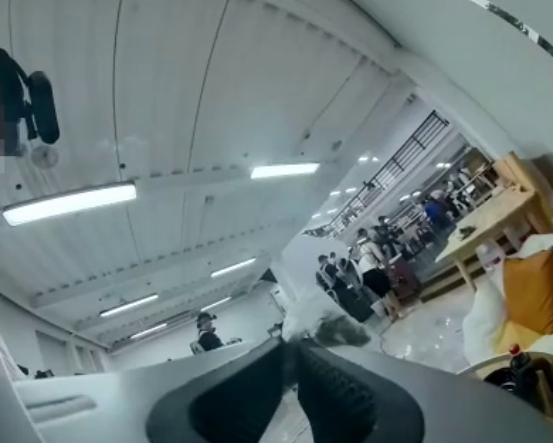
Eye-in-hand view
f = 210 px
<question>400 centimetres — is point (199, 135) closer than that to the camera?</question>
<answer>yes</answer>
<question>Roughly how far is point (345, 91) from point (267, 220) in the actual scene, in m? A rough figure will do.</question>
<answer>2.92 metres</answer>
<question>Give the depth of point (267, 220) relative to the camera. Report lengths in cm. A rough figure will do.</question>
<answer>466 centimetres</answer>
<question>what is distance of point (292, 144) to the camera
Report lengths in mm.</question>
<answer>3039 millimetres</answer>
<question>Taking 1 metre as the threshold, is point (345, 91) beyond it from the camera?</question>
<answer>yes</answer>
